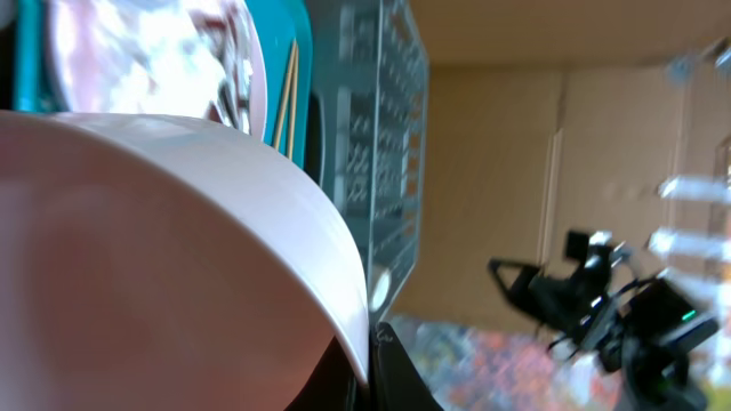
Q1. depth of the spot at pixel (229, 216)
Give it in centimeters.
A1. ~6.3 cm

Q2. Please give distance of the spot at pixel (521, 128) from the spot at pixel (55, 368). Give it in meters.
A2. ~1.120 m

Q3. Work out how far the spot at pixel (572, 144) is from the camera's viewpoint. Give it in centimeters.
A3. ~102.4 cm

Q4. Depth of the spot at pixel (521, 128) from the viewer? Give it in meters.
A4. ~1.057 m

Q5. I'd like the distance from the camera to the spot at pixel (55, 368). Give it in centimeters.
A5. ~11.4 cm

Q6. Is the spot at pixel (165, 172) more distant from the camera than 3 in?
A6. nope

